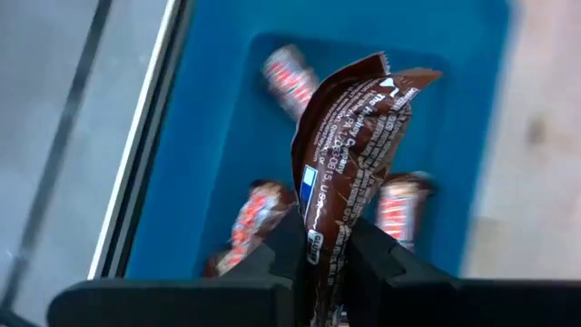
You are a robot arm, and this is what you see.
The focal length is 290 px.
<question>Say the depth of point (x=43, y=239). Use centimetres. Just the number.</question>
<answer>114.7</answer>
<question>Verify: point (x=78, y=185) has smaller depth from the camera than the brown-red mini bar at (x=349, y=163).</question>
<answer>no</answer>
<question>Estimate depth: point (x=349, y=202). Use centimetres. Just the number.</question>
<answer>7.6</answer>
